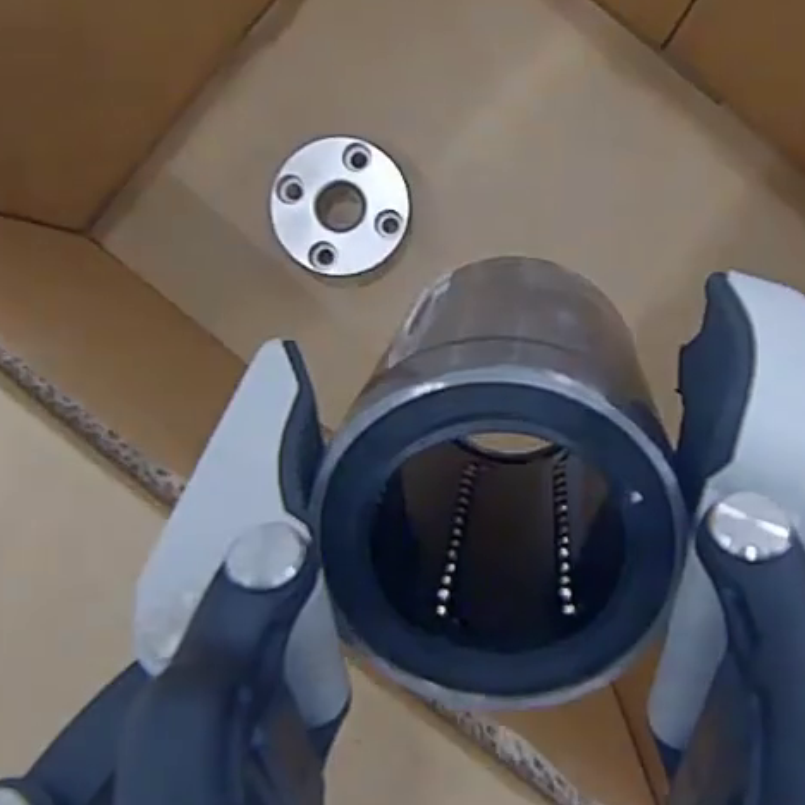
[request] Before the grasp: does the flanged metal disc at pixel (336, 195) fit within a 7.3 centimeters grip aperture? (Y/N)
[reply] Y
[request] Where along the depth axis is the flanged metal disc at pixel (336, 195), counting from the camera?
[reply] 34.2 centimeters
